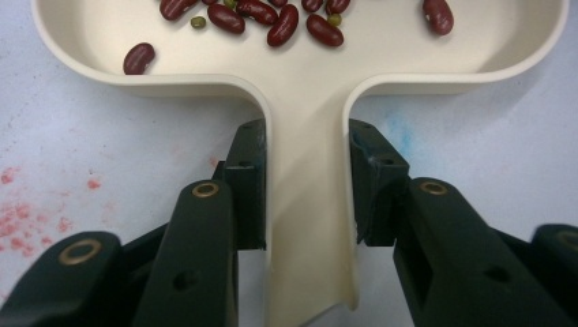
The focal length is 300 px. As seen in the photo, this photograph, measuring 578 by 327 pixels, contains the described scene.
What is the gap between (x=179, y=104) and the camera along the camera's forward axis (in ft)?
0.37

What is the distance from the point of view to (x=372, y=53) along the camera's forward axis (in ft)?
0.35

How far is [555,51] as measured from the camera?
116 millimetres

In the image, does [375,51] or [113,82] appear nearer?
[113,82]

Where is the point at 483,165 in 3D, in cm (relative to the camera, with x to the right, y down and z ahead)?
(7.3, 0.1, 11.0)

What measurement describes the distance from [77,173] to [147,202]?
29 millimetres

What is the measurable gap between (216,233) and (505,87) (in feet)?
0.40

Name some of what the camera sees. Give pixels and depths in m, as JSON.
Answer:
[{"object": "beans", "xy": [282, 23], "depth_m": 0.111}]

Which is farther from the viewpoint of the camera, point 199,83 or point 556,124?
point 556,124

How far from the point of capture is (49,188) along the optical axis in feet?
0.36

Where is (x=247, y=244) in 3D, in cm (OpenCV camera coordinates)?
(-1.1, 2.1, 7.7)

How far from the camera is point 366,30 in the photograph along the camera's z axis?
0.375ft

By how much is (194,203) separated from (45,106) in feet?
0.30

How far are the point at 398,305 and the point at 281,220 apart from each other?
0.173 ft

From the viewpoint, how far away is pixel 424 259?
63mm

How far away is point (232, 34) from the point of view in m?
0.12

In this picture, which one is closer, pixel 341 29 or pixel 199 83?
pixel 199 83

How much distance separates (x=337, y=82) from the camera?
0.343ft
